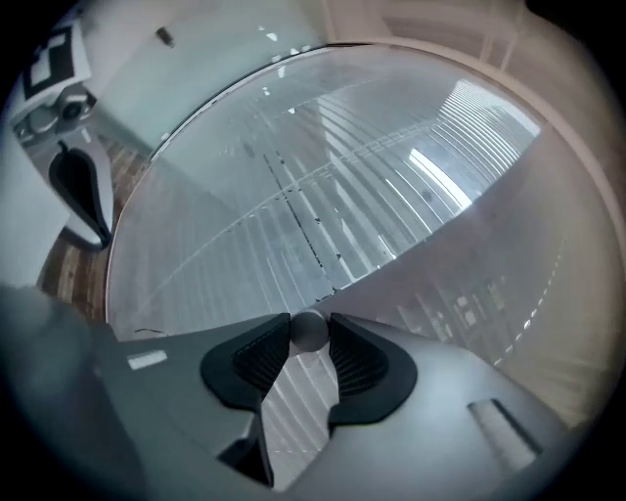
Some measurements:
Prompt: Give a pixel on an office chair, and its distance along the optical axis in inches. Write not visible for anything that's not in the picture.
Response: not visible

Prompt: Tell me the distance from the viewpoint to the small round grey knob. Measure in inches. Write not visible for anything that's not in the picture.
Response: Approx. 3.7 inches.

